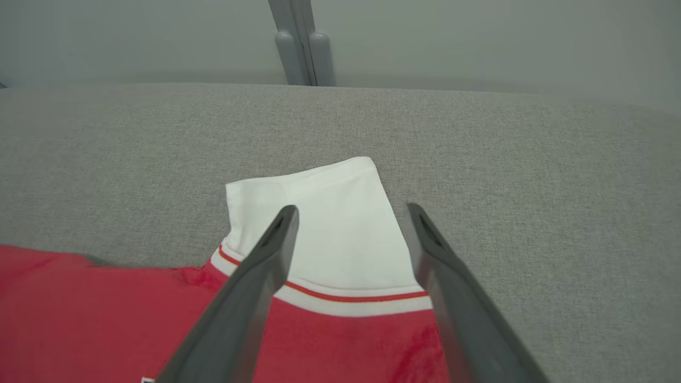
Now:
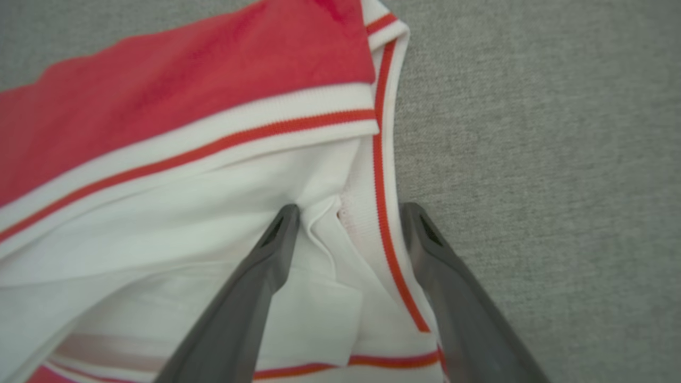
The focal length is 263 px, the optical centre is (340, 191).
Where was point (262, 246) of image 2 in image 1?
on the gripper
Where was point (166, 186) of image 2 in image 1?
out of view
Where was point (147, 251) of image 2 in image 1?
out of view
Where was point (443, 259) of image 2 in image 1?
on the gripper
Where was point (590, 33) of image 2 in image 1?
out of view
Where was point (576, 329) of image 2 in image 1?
out of view
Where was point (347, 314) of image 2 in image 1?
out of view
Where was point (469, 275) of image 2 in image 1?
on the gripper
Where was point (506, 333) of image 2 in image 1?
on the gripper
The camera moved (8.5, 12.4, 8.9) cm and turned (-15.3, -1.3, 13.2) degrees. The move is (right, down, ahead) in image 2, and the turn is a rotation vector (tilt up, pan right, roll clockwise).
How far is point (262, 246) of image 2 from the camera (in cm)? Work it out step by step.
Same point in image 1: it moves with the camera, so can't triangulate
Estimated depth ~ 8.3 cm
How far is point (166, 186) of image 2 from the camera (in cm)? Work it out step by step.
Same point in image 1: out of view, so can't triangulate
Estimated depth ~ 9.4 cm
